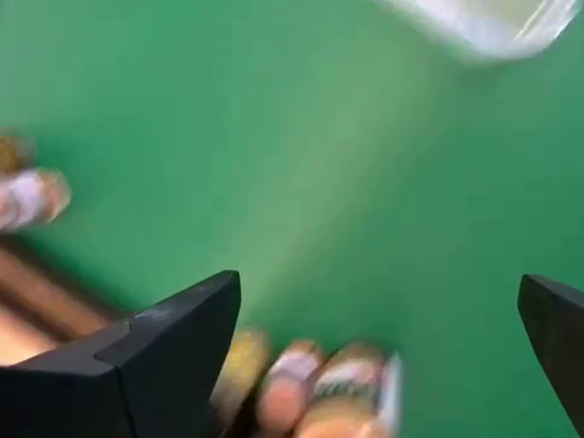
Camera-to-pixel (402, 296) range, in centimeters? A rough figure will do. Digits only. -> 30
If I drew a straight line from pixel (330, 301) to pixel (532, 82), how long would it be, in centimeters? A rough figure will do. Digits only. -> 21
Quick one: depth of pixel (215, 66), in centimeters? A rough figure will do. Digits only. -> 30
I need to know if pixel (570, 186) is closer than 40 centimeters to the camera. -> Yes
